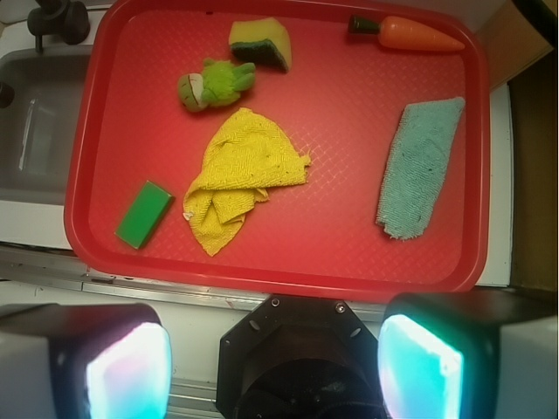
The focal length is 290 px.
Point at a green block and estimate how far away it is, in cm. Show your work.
Pixel: (145, 215)
Opposite edges: (127, 243), (161, 188)
Apparent size = √((161 − 127)² + (243 − 188)²) = 65 px
True size ≈ 6.3 cm
Distance = focal length × true size ÷ apparent size = 290 × 6.3 ÷ 65 = 28.1 cm
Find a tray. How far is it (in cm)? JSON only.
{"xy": [287, 263], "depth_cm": 28.6}
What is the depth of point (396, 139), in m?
0.28
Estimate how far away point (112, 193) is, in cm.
29.6
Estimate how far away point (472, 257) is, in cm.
26.9
